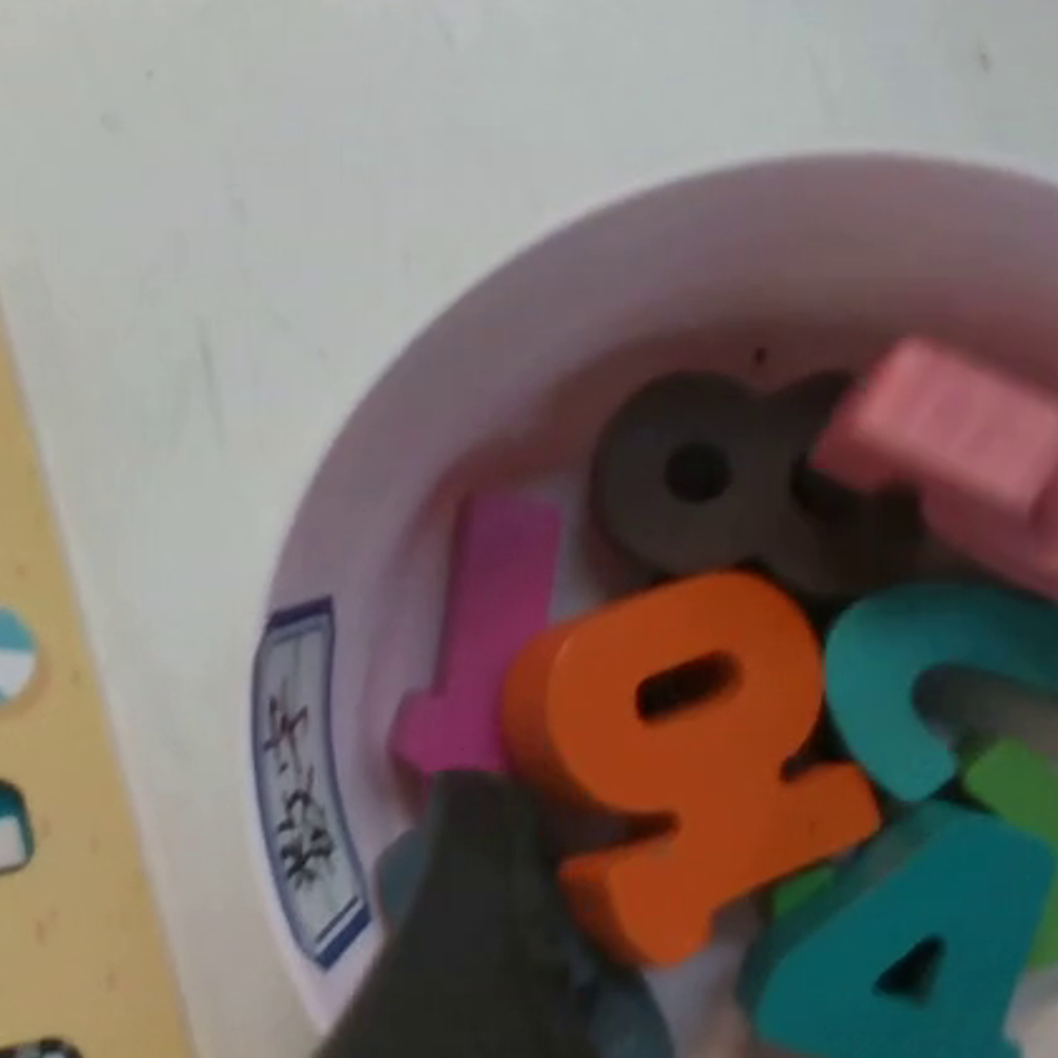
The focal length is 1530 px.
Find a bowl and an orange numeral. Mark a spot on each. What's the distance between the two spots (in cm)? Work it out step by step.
Bowl: at (369, 449), depth ~ 15.9 cm
Orange numeral: at (699, 751), depth ~ 17.0 cm
Gap in the image plane ~ 4.9 cm
Depth gap = 17.0 - 15.9 = 1.1 cm
Total distance = sqrt(gap in the image plane**2 + depth gap**2) = sqrt(4.9**2 + 1.1**2) = 5.0 cm
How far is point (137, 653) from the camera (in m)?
0.190
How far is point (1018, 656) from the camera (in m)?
0.174
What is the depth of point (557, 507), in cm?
18.5
